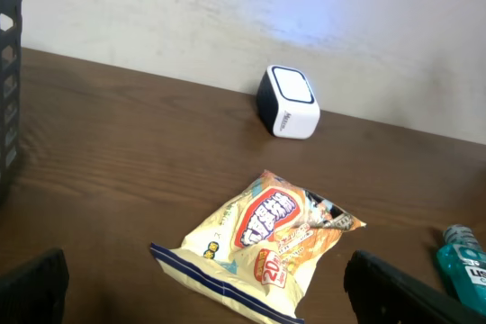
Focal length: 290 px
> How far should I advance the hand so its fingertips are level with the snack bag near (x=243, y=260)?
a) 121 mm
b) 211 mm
a
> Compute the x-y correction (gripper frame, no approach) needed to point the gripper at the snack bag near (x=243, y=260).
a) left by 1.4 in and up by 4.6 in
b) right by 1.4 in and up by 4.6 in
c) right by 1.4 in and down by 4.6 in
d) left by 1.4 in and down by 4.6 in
c
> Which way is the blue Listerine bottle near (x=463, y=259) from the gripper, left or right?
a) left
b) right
b
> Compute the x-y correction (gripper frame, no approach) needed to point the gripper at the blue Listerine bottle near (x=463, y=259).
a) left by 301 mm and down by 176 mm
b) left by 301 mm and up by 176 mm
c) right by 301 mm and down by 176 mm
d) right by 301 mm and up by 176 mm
c
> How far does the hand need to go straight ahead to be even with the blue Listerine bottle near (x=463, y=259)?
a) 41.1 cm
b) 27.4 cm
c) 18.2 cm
c
